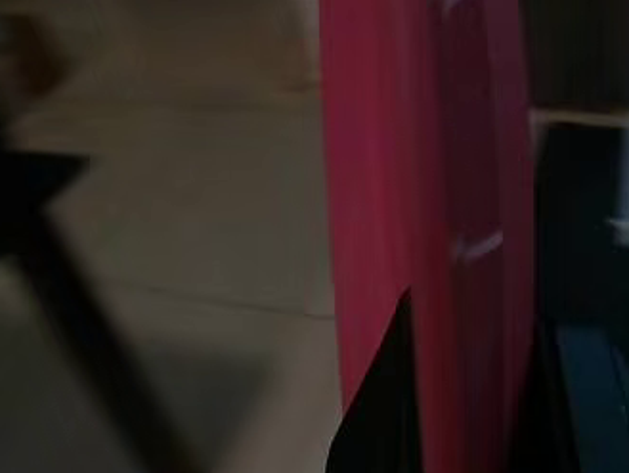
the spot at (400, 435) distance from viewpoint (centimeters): 7
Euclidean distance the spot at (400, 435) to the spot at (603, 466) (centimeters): 2
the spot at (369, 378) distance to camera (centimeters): 8
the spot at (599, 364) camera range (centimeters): 8
